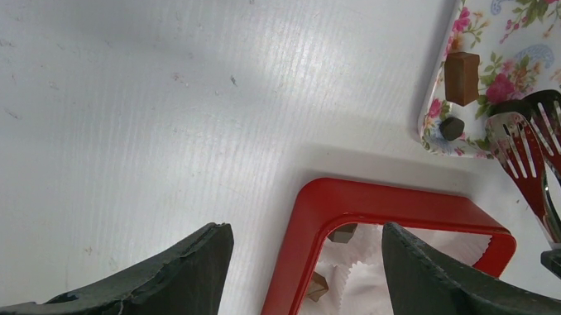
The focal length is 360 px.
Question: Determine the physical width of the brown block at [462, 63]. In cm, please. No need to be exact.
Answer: 2 cm

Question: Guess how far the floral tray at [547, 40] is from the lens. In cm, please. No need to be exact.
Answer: 28 cm

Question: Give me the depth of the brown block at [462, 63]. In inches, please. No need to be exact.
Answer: 10 in

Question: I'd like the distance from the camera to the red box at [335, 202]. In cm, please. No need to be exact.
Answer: 25 cm

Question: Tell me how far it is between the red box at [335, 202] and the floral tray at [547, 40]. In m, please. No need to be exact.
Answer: 0.21 m

